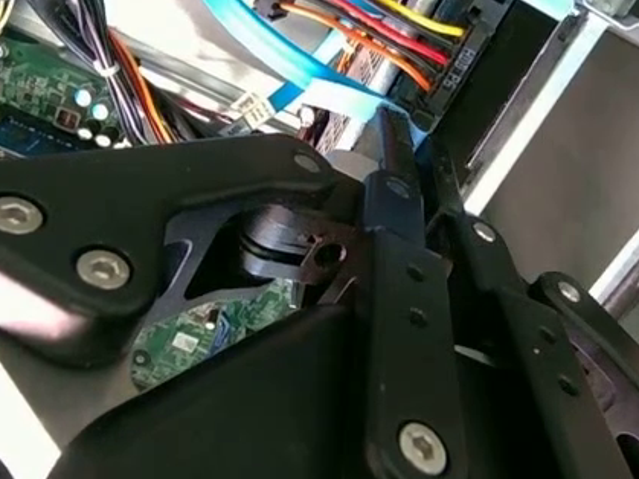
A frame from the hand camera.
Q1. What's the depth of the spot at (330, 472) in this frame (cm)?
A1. Around 6.7 centimetres

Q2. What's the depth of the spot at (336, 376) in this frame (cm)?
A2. Around 7.9 centimetres

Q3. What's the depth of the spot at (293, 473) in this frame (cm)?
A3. Around 6.6 centimetres

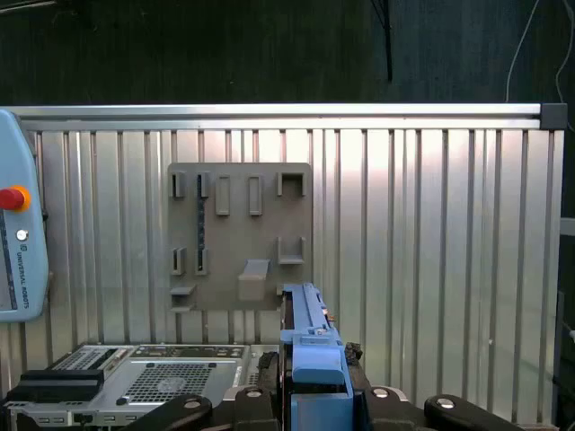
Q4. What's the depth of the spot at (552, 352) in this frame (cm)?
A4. Around 33.4 centimetres

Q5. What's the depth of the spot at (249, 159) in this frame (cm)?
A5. Around 33.2 centimetres

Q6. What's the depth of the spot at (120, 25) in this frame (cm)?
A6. Around 117.3 centimetres

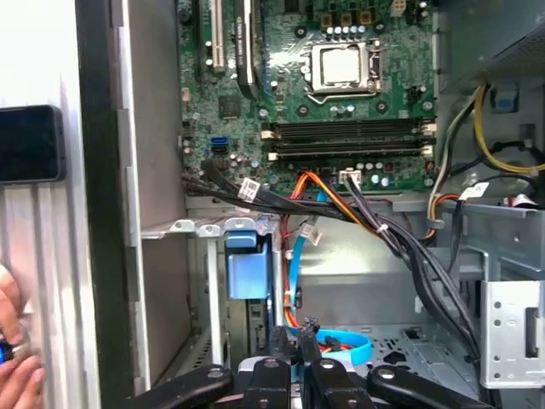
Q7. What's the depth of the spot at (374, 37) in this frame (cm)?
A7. Around 31.7 centimetres

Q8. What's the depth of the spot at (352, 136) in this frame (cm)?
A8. Around 31.9 centimetres

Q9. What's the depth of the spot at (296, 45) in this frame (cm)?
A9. Around 32.3 centimetres

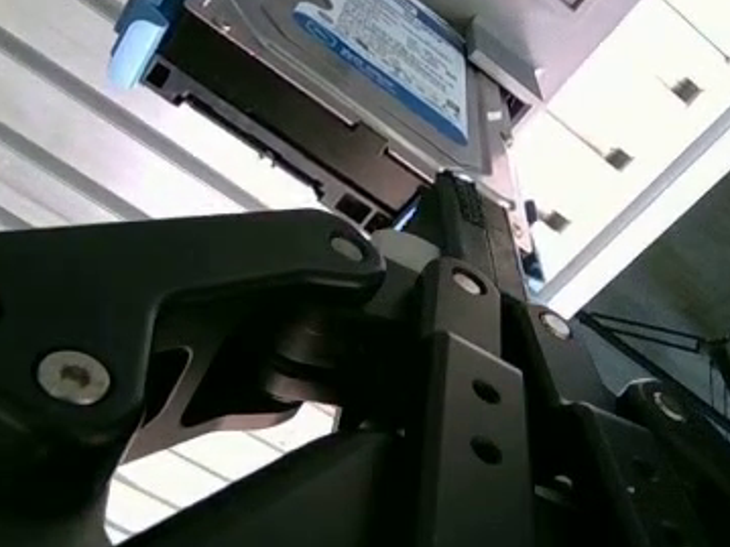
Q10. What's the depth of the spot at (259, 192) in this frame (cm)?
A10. Around 37.1 centimetres

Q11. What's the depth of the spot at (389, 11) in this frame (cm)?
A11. Around 27.0 centimetres

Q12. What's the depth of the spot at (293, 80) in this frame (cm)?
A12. Around 18.3 centimetres

